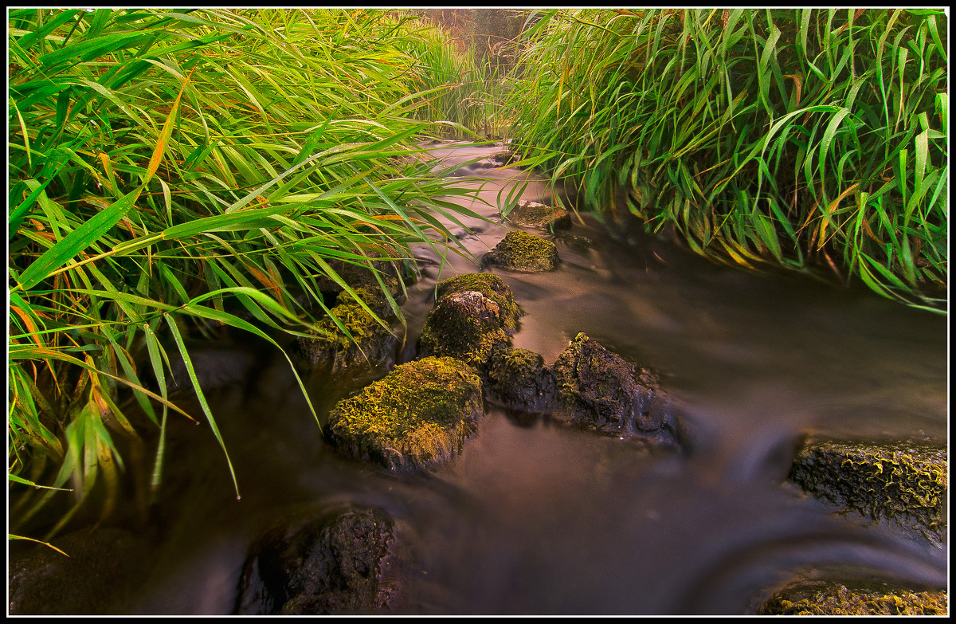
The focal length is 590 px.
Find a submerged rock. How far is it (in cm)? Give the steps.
Position in the image: (852, 600)
Edge pixels: (766, 600), (946, 600)
Apparent span = 946 - 766 = 180 px
Real span ≈ 24.0 cm
Depth = focal length · real span / apparent span = 590 · 24.0 / 180 = 78.7 cm
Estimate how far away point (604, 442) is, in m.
1.02
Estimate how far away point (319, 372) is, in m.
1.16
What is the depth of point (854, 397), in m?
1.10
